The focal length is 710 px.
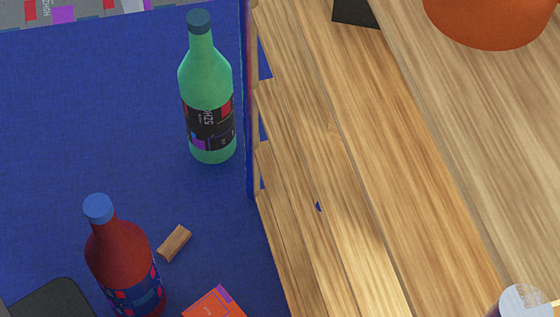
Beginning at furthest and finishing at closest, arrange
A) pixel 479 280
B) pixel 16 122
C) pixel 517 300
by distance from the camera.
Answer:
1. pixel 16 122
2. pixel 479 280
3. pixel 517 300

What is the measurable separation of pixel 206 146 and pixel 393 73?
600mm

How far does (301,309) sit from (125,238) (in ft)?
0.995

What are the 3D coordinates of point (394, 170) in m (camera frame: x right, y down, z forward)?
(0.076, 0.008, 0.470)

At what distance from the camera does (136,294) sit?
88.6cm

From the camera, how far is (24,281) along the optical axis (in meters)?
1.017

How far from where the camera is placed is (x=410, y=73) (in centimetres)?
33.8

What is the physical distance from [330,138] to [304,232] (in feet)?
0.471

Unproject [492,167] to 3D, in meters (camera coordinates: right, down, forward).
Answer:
(0.094, 0.004, 0.311)

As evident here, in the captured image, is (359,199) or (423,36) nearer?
(423,36)

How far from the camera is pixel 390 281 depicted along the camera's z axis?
22.71 inches

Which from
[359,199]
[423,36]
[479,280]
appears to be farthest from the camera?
[359,199]

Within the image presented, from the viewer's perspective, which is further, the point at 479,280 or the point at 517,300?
the point at 479,280

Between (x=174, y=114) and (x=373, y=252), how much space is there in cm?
65.2

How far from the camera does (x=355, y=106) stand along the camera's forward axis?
49.6 centimetres

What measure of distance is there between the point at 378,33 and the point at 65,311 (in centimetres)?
66.5

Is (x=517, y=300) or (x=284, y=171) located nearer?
(x=517, y=300)

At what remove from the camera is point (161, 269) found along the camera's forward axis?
1031 mm

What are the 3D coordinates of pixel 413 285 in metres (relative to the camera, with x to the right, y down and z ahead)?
(0.081, 0.077, 0.429)

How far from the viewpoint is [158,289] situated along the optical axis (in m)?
0.940

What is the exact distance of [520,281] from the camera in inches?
11.19

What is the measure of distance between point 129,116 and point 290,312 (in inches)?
16.80

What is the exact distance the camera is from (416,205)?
1.499 feet
